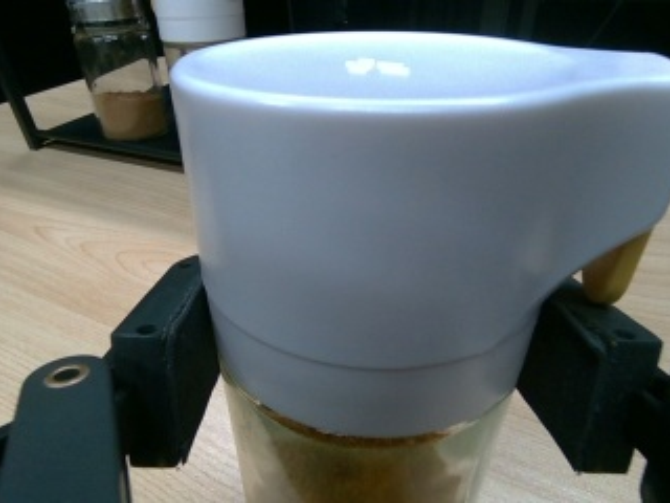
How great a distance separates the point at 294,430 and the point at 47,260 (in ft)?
0.794

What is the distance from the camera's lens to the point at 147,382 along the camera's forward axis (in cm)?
6.4

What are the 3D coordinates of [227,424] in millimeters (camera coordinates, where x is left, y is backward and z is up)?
(39, -165, -63)

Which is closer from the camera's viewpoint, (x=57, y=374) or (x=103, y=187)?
(x=57, y=374)

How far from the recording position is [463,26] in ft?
6.533

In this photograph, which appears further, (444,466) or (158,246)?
(158,246)

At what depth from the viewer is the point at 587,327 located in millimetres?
68

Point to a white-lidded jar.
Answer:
[197, 19]

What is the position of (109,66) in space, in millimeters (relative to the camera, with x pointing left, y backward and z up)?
(168, -334, 139)

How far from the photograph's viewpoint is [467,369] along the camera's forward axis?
0.061m

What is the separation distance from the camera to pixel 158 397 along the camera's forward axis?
6.5 cm

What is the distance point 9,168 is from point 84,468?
16.04 inches

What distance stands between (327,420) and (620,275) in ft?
0.157

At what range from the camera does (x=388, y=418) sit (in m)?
0.061

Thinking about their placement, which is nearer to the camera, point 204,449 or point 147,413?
point 147,413

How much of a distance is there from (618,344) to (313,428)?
4.3 cm

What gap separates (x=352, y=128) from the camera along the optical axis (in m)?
0.042

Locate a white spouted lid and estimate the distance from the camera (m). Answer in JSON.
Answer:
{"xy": [382, 210], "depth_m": 0.046}

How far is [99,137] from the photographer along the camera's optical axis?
1.246 feet
